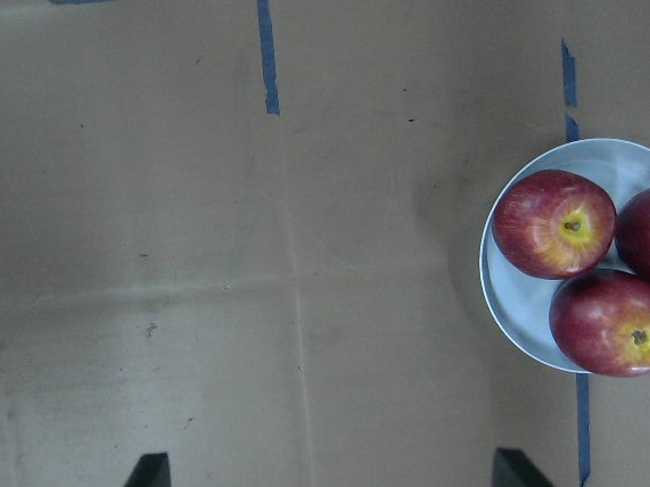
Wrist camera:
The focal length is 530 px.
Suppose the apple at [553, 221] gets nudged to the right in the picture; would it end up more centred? no
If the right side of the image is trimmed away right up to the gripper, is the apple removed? yes
